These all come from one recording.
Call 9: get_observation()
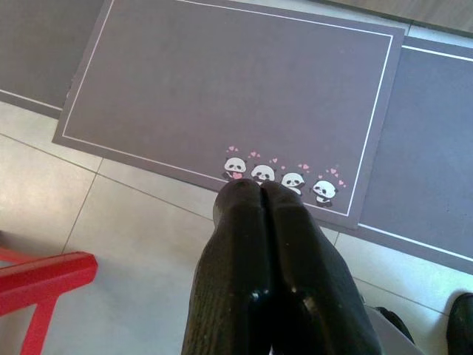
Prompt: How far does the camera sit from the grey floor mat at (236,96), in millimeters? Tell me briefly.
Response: Roughly 685 millimetres.

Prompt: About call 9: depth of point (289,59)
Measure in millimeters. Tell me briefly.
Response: Close to 683 millimetres.

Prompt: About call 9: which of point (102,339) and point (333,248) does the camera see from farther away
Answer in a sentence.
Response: Point (102,339) is more distant.

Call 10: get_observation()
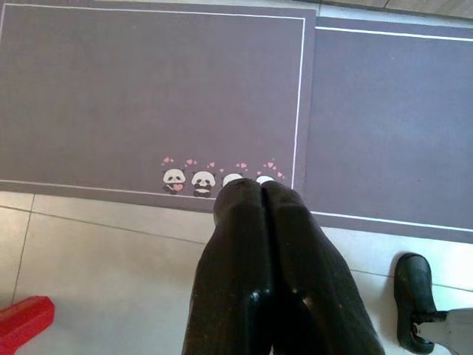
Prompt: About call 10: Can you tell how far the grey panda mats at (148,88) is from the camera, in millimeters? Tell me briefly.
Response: Approximately 662 millimetres.

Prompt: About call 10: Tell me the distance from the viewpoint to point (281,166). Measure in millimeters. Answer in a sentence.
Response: Point (281,166) sits about 636 millimetres away.

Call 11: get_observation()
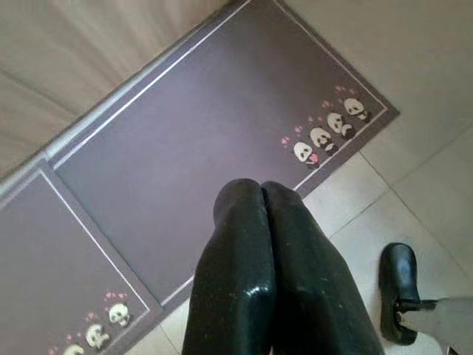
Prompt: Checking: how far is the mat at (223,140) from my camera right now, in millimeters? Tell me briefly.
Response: Around 672 millimetres.

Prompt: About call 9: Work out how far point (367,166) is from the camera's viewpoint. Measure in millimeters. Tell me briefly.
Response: Roughly 622 millimetres from the viewpoint.

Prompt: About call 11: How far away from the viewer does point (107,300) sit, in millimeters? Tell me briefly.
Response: About 644 millimetres.

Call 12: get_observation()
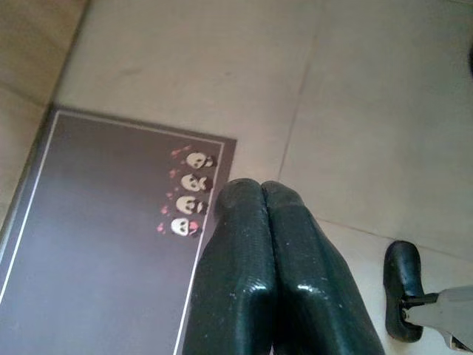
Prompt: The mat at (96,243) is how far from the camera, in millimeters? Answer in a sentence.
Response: I'd estimate 660 millimetres.

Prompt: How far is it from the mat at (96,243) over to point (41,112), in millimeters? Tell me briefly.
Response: Looks like 322 millimetres.

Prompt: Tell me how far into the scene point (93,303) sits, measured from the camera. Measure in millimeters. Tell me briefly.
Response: About 647 millimetres from the camera.

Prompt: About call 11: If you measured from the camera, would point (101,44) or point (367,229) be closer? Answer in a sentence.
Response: That would be point (101,44).

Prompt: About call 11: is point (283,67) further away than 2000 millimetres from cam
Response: no

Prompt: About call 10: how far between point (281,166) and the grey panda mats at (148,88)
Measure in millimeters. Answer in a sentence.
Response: That's roughly 339 millimetres.

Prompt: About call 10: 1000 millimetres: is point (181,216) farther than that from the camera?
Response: no

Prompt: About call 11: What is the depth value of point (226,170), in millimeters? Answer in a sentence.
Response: It's 664 millimetres away.

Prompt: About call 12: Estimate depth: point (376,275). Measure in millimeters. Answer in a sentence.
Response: It's roughly 618 millimetres from the lens.

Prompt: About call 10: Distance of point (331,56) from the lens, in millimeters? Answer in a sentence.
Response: It's about 652 millimetres away.

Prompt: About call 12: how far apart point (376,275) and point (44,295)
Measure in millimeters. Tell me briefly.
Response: About 712 millimetres.

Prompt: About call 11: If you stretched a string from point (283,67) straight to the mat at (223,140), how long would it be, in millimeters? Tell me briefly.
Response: roughly 219 millimetres

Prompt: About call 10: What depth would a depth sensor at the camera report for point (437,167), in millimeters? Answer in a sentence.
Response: The camera is 629 millimetres from point (437,167).

